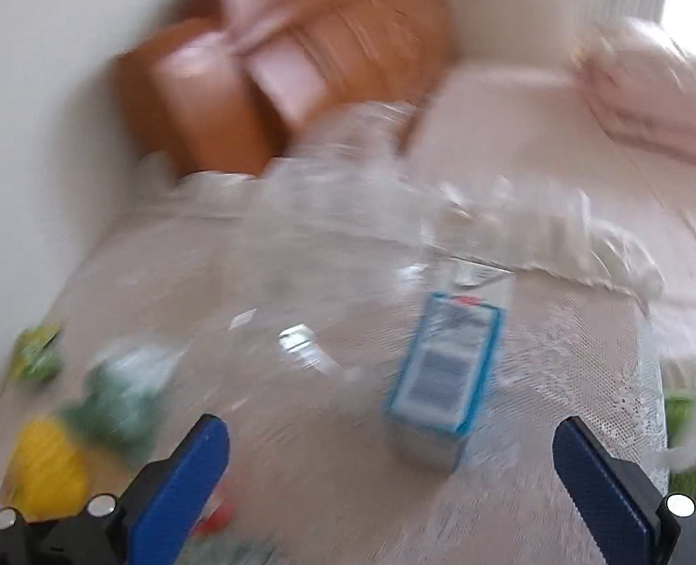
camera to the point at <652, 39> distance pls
In this image, the depth of the point at <652, 39> is roughly 78.7 centimetres.
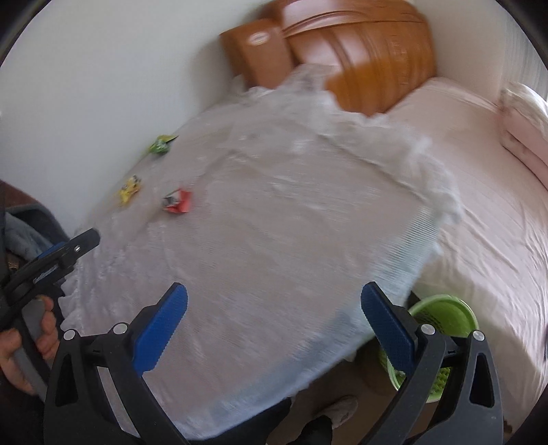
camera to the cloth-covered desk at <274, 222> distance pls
In this image, the depth of the cloth-covered desk at <274, 222> is roughly 25.4 centimetres.
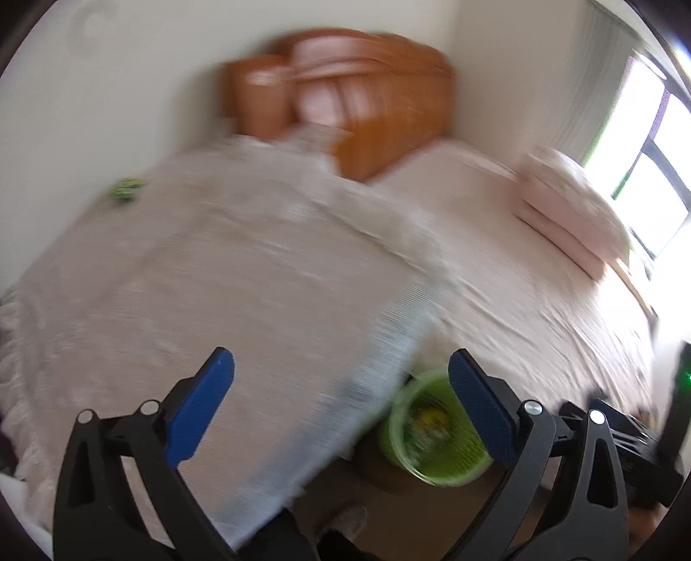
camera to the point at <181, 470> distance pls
In this image, the depth of the point at <181, 470> is roughly 16.7 centimetres.
